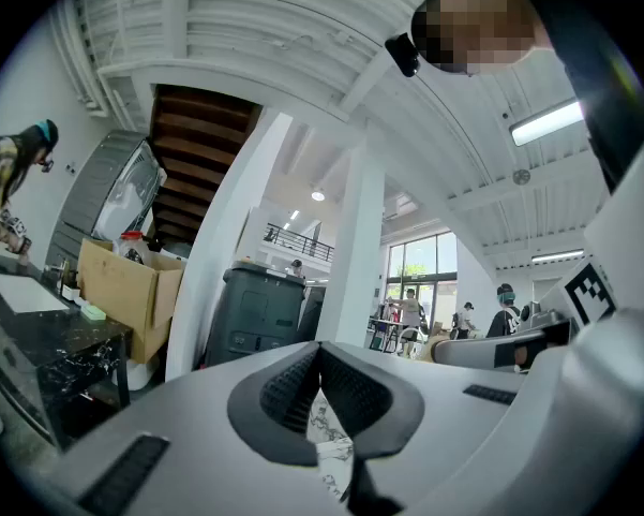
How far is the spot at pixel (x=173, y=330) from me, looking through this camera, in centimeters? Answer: ~63.0 cm.
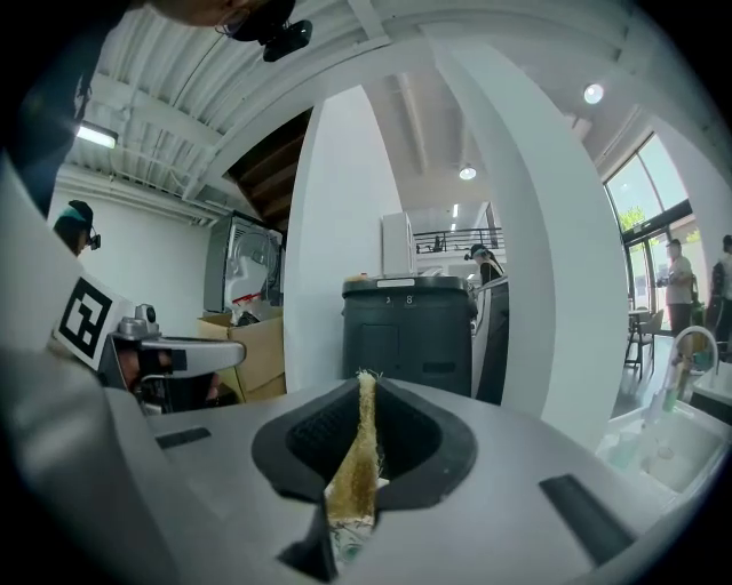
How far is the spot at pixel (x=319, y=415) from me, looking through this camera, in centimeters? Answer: ~6.7 cm.
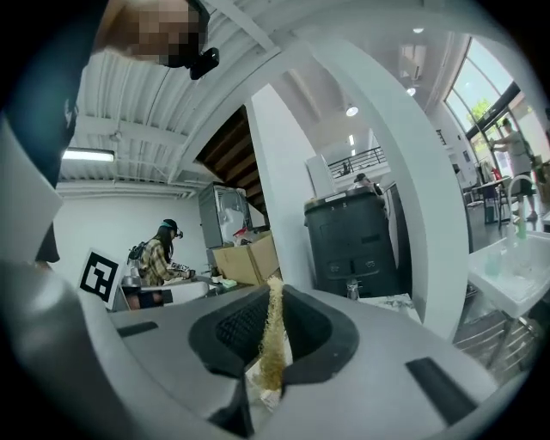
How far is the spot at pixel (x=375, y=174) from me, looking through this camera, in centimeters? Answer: ~438.7 cm.
